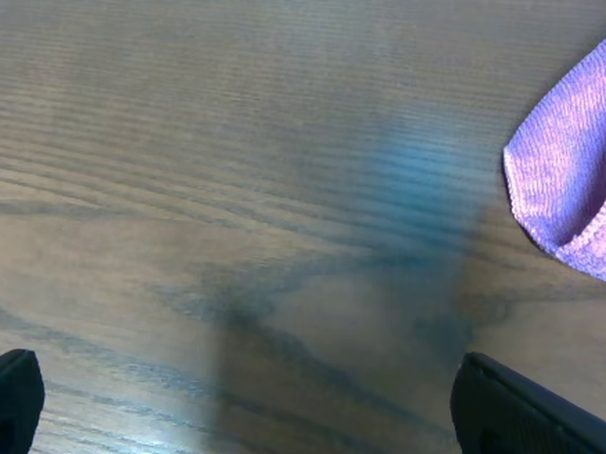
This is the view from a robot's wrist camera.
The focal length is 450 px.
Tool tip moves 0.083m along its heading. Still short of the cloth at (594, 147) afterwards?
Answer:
yes
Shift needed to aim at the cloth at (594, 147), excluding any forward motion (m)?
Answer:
right by 0.170; up by 0.008
